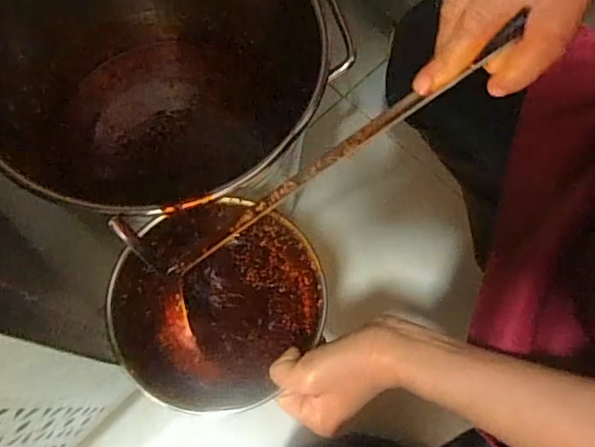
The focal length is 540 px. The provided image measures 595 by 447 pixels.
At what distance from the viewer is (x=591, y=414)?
0.302m

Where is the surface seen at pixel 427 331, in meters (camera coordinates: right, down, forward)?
(0.088, 0.073, 0.367)

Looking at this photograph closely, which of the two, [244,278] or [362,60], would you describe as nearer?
[244,278]

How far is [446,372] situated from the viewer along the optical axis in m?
0.342

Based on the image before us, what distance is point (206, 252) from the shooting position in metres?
0.360

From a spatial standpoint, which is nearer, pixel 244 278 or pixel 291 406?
pixel 291 406

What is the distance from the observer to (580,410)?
30.5cm

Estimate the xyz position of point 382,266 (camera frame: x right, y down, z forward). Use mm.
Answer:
(114, 57, 726)

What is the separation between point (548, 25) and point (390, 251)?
0.498 metres

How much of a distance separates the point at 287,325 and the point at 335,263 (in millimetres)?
278

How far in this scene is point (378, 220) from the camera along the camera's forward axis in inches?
29.12

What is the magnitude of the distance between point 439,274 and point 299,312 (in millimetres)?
314

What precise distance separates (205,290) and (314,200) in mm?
345

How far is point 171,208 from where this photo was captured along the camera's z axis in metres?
0.417

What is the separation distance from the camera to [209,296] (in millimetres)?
422

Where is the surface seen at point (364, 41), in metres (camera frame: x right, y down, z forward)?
(0.100, -0.271, 0.805)

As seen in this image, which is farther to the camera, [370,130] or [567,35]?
[370,130]

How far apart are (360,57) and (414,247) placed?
299 millimetres

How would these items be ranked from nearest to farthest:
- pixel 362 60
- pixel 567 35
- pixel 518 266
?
1. pixel 567 35
2. pixel 518 266
3. pixel 362 60

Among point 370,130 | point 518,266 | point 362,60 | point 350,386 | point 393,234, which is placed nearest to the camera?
point 370,130

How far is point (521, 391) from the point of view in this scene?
321mm

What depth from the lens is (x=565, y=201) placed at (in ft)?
1.414

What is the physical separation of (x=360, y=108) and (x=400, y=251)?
0.754 ft
